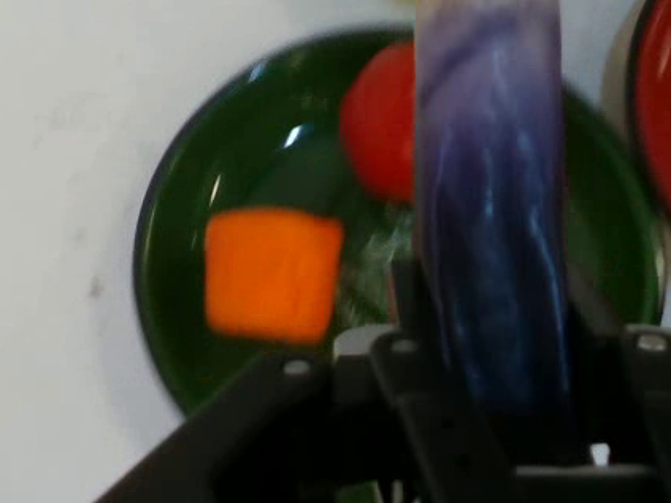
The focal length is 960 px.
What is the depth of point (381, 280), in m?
0.433
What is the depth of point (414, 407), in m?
0.116
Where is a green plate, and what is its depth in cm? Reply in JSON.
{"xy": [259, 145], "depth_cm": 46.1}
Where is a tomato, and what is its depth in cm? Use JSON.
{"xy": [375, 113], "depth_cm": 40.8}
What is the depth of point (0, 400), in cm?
43.6
